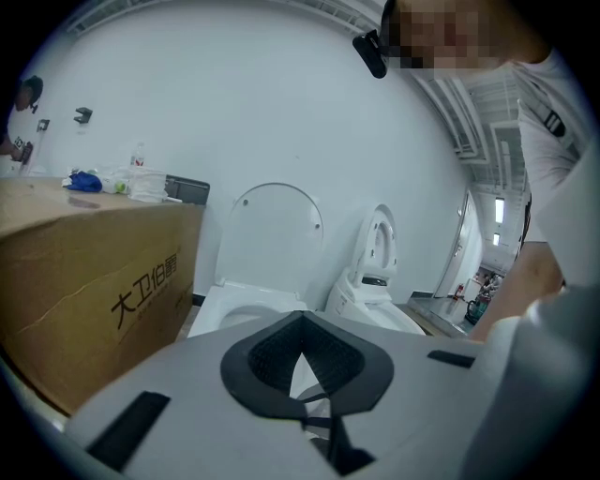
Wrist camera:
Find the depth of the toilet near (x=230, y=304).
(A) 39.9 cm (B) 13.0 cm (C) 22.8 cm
A
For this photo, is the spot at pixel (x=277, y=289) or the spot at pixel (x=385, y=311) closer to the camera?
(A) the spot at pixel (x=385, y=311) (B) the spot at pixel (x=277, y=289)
B
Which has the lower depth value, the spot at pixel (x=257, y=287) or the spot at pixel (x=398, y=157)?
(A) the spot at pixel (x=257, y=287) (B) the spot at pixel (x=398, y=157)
A
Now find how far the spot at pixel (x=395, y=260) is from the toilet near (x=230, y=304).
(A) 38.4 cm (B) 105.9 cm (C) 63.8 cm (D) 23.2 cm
B
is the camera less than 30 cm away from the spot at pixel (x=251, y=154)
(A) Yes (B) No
B
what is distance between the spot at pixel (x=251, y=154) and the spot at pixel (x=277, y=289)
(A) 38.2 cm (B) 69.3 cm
B
